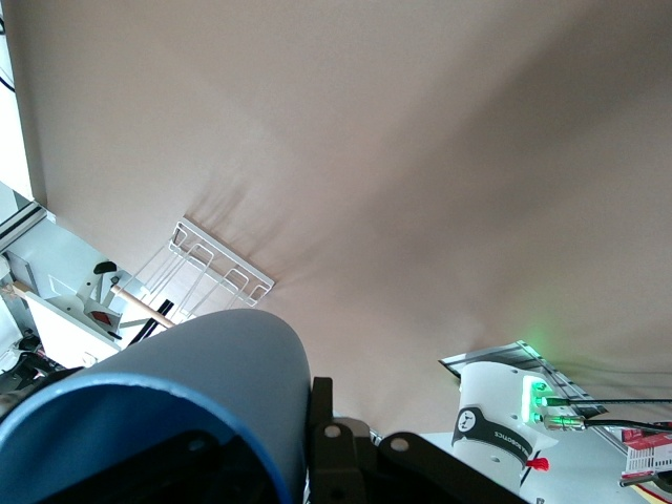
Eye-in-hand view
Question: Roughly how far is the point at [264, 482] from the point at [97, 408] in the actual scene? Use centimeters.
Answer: about 7.7 centimeters

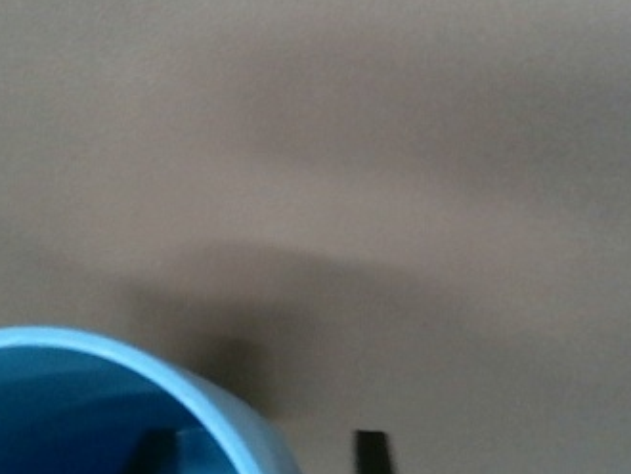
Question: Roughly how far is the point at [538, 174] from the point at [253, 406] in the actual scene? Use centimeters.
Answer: about 9.3 centimeters

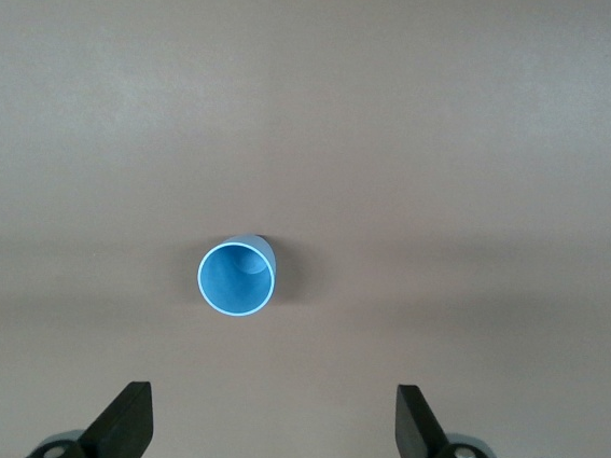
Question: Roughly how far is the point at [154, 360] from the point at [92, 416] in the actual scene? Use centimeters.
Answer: about 13.0 centimeters

